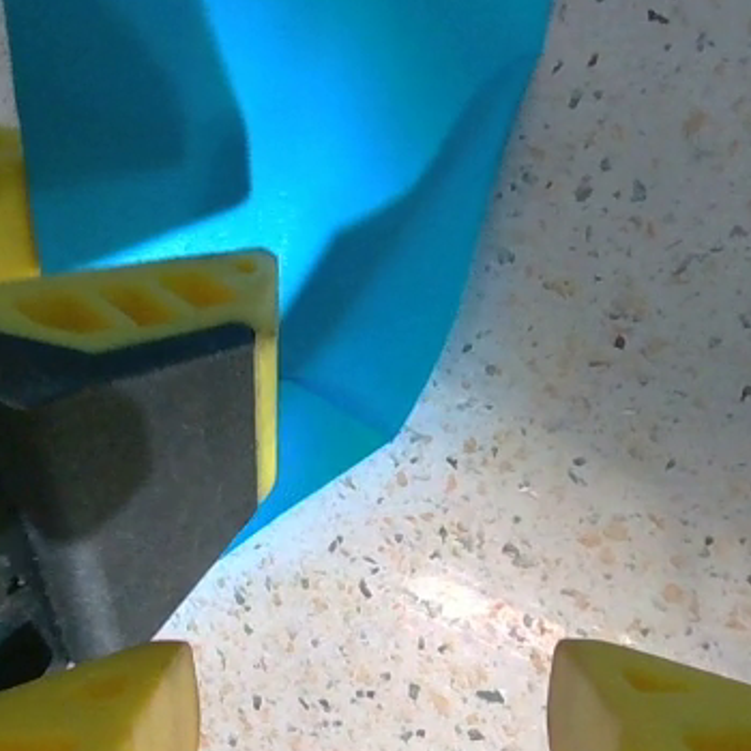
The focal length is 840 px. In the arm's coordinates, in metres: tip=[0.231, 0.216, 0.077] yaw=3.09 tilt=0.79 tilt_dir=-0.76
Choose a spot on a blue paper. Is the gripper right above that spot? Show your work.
Blue paper: pixel (329, 3)
Where the gripper would land: (606, 573)
Gap right in the image ≈ -0.044 m
Gap up in the image ≈ 0.106 m
Image right, in the arm's axes = (cos(yaw), sin(yaw)) = (cos(3.09), sin(3.09)) = (-0.999, 0.052)
Image up, in the arm's axes = (-sin(yaw), cos(yaw)) = (-0.052, -0.999)
Move = gap right × image right + gap up × image up = -0.044 × (-0.999, 0.052) + 0.106 × (-0.052, -0.999) = (0.038, -0.108) m
Goal = tip + move = (0.231, 0.216) + (0.038, -0.108) = (0.269, 0.108) m
Distance to move = √(0.038² + (-0.108)²) = 0.114 m
Lined up (within 0.02 m)? 0.114 ≥ 0.02, so no
